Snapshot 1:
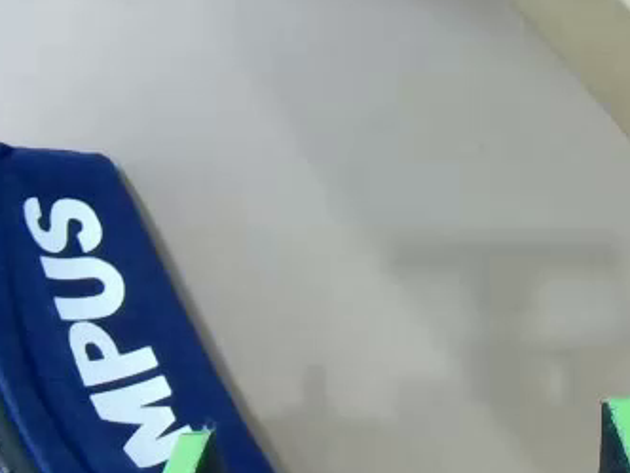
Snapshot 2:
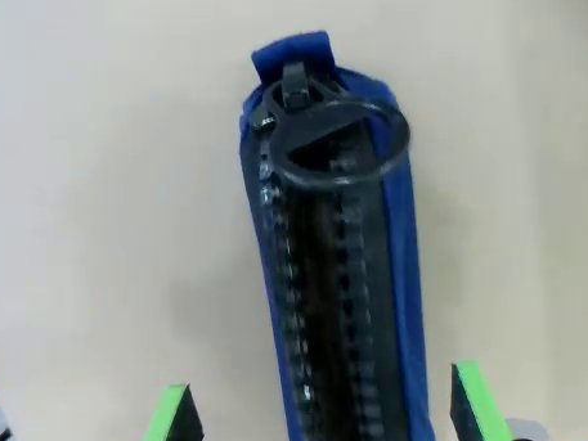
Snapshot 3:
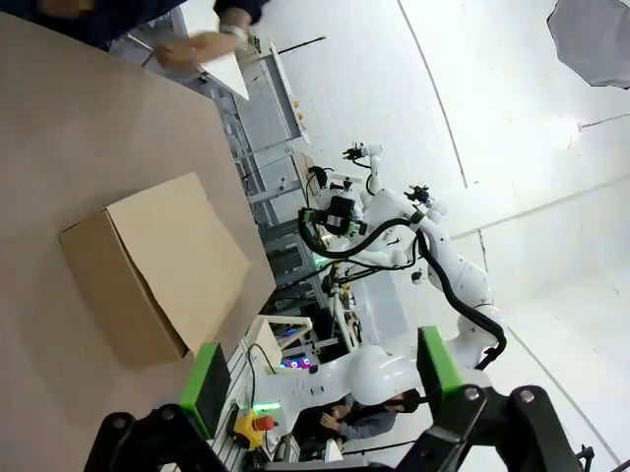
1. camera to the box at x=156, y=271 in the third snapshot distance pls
0.364m
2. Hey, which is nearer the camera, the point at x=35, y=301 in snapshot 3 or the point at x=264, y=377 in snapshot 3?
the point at x=35, y=301 in snapshot 3
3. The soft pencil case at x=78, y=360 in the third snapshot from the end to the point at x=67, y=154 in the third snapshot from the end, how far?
0.088m
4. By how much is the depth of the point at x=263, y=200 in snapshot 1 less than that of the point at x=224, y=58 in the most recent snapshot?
0.971m
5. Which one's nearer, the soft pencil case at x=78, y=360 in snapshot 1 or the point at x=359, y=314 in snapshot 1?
the soft pencil case at x=78, y=360 in snapshot 1
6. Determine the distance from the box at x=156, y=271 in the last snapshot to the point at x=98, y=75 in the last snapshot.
0.346m
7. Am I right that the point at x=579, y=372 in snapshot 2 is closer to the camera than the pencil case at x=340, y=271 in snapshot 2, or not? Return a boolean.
false
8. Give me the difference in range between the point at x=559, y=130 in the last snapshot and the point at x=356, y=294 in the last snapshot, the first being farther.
0.655m
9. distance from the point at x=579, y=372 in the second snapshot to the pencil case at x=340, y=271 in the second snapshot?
0.209m
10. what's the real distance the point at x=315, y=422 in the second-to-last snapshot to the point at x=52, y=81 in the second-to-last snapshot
0.235m
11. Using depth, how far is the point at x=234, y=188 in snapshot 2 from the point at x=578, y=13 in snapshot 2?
0.221m
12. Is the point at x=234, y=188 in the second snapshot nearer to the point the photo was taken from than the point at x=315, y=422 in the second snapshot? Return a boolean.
false
